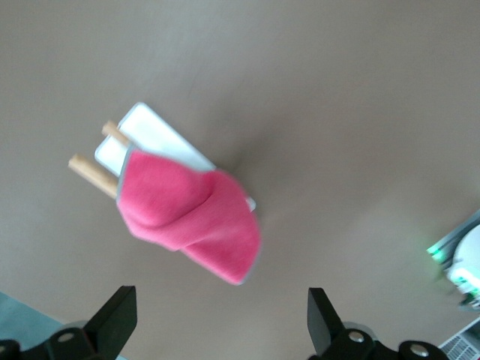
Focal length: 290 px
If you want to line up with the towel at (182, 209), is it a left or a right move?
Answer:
The towel at (182, 209)? left.
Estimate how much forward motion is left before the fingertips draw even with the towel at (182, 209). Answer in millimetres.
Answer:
The towel at (182, 209) is 169 millimetres ahead.
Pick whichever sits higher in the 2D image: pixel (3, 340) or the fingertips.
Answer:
The fingertips are higher in the 2D image.
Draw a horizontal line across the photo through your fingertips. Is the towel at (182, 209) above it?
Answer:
Yes.
